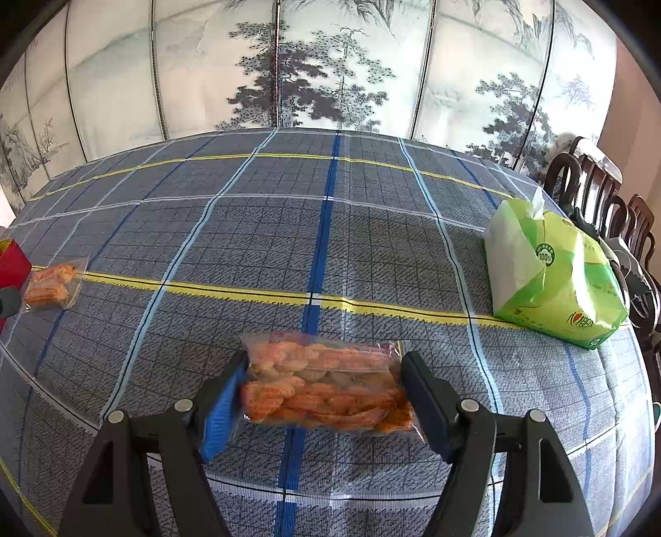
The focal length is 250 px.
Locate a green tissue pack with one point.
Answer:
(550, 281)

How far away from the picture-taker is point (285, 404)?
0.09m

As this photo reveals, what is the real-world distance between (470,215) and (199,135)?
17.65 inches

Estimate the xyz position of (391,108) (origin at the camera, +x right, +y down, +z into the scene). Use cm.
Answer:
(22.8, -61.5, 69.9)

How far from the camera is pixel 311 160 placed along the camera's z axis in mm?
274

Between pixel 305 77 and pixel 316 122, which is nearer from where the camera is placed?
pixel 305 77

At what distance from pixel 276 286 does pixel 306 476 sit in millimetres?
107

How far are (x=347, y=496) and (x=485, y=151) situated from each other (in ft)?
3.68

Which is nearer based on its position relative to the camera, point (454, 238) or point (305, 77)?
point (454, 238)

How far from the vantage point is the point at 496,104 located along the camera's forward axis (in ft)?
1.95

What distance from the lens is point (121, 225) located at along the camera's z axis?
188mm

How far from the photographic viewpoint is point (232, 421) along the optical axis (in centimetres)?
8.0

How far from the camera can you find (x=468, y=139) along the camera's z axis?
2.440 ft

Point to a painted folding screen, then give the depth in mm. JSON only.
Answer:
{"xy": [289, 74], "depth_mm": 583}

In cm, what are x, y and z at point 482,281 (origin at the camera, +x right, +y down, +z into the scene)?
(11.8, -0.3, 16.6)

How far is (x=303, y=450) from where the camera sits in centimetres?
9.4

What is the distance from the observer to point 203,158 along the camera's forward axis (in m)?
0.28

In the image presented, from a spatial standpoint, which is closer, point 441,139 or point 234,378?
point 234,378

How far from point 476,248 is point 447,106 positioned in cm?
82.9
